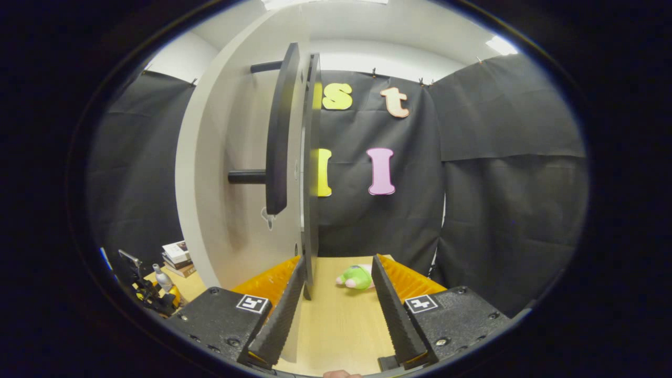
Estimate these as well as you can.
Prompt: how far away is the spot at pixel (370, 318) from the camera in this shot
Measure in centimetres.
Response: 39.1 cm

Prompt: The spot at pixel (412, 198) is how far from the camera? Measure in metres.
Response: 0.969 m

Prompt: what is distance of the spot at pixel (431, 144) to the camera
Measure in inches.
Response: 37.5 in

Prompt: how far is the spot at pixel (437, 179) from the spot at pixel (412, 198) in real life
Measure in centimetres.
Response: 23.2 cm

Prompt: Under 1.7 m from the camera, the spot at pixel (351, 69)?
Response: yes

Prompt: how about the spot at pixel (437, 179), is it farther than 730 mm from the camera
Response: yes

